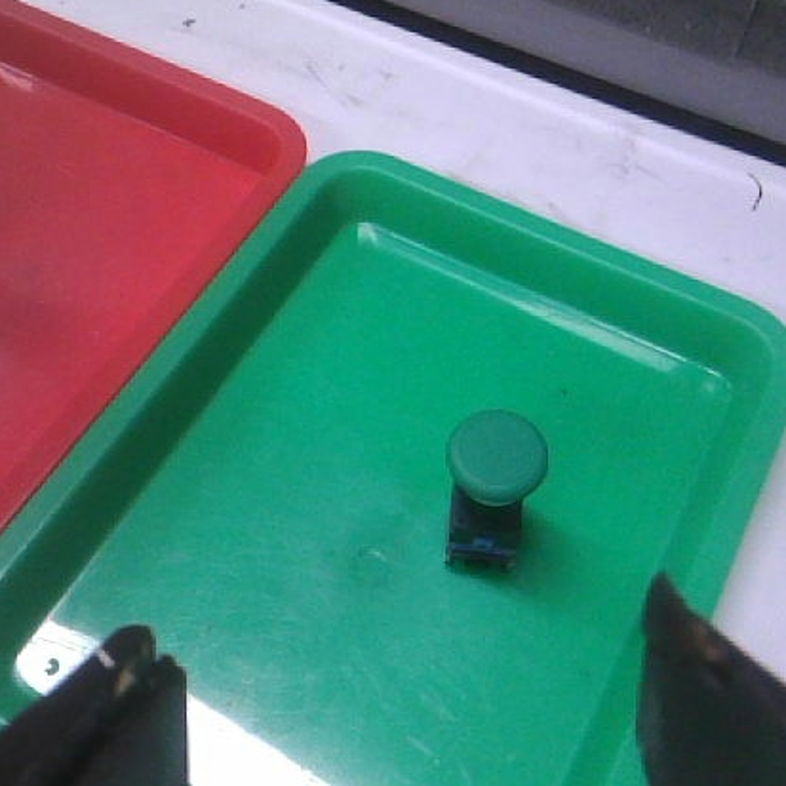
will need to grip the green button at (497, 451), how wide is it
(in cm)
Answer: 3.7 cm
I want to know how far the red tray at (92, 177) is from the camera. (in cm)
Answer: 50.6 cm
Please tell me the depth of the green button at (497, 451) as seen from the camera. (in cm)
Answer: 34.2 cm
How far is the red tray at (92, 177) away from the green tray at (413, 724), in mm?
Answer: 333 mm
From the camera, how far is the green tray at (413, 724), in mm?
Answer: 364 mm
